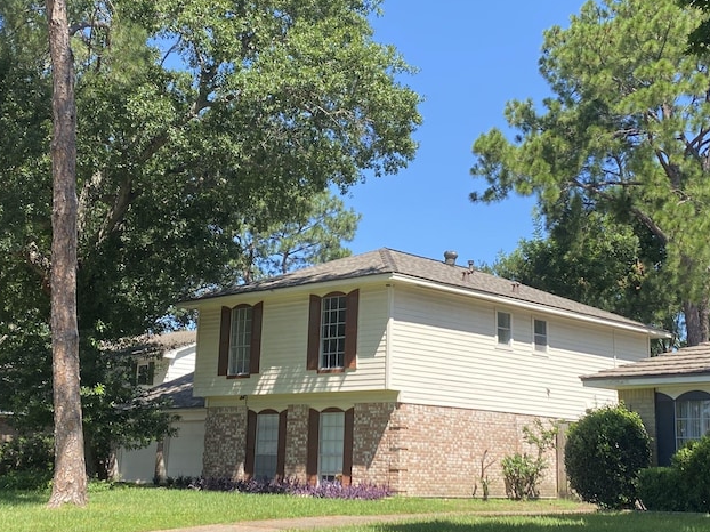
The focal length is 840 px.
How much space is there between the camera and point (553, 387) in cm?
2484

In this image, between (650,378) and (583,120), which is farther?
(583,120)

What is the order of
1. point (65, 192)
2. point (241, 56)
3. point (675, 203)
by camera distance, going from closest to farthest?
1. point (65, 192)
2. point (241, 56)
3. point (675, 203)

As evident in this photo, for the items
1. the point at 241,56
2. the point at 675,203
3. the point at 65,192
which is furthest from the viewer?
the point at 675,203

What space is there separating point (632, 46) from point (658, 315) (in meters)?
12.2

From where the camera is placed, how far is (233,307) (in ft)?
83.6

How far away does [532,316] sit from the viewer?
24.7 metres

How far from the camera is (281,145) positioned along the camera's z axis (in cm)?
2190

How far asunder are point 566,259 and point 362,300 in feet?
54.9

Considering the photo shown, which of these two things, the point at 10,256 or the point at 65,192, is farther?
the point at 10,256

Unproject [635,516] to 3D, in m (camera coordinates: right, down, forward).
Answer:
(5.01, 4.48, 15.05)

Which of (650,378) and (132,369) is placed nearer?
(650,378)

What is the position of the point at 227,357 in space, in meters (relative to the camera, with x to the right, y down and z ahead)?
(-3.81, 2.75, 25.10)

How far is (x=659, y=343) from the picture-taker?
1527 inches

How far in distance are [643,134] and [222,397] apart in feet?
55.6

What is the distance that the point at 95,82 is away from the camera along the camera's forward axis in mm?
21386

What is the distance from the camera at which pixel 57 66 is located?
17.5m

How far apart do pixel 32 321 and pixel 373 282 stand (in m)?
10.0

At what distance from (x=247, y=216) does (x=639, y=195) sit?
44.2ft

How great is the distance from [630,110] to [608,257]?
11.4 m

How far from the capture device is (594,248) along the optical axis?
38.0m

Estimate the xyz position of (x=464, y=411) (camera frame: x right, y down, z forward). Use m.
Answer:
(2.90, 3.88, 22.39)

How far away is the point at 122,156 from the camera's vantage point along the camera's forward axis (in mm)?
21405
